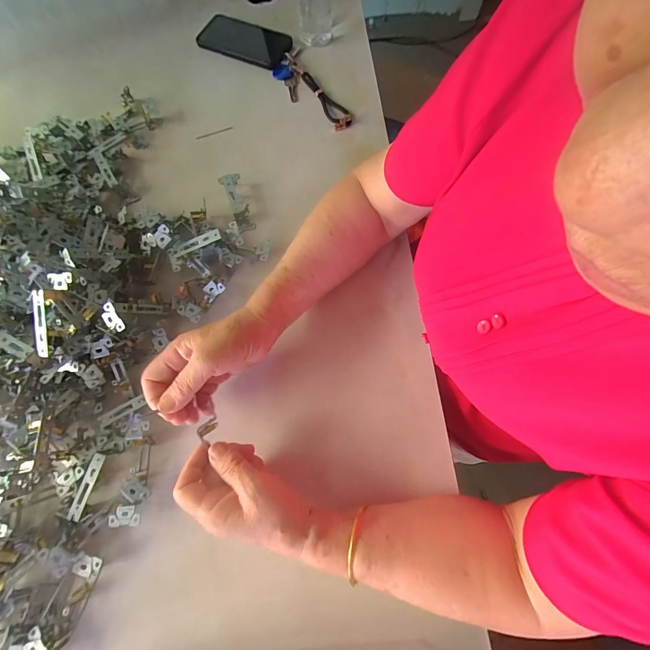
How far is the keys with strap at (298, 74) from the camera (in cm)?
52.2
